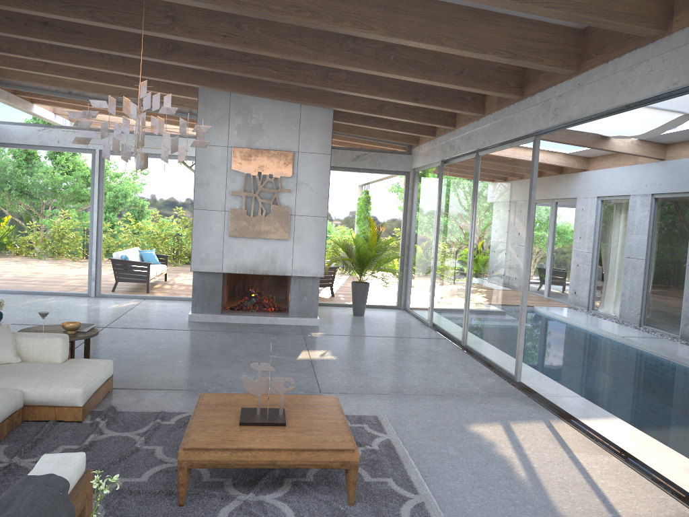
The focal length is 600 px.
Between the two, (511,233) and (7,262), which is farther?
(7,262)

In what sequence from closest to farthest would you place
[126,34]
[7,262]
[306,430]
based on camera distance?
1. [306,430]
2. [126,34]
3. [7,262]

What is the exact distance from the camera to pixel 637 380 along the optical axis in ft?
24.1

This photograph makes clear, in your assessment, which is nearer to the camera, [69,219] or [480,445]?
[480,445]

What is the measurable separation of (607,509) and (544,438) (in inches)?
47.2

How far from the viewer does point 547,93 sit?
593 centimetres

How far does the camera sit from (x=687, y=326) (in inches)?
389

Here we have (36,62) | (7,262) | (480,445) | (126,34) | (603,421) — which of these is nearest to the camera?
(480,445)

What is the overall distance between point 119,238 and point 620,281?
31.9 ft

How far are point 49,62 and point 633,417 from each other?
9.16 m

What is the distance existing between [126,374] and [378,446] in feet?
9.59

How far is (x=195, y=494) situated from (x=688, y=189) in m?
9.64

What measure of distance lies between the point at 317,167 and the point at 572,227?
24.4ft

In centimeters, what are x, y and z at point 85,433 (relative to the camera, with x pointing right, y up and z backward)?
(-192, -130, -443)

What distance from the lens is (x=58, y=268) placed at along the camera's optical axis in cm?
1087

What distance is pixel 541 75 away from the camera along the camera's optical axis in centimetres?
606

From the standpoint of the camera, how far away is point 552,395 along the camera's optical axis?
623 centimetres

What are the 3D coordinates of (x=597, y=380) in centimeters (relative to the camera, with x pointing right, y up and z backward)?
(308, -148, -725)

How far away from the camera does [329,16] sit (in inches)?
197

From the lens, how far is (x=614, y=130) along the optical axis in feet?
31.0

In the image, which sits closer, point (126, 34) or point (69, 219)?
point (126, 34)

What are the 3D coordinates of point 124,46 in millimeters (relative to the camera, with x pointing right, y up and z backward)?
(-2595, 2500, -7028)

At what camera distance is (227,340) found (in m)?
7.91
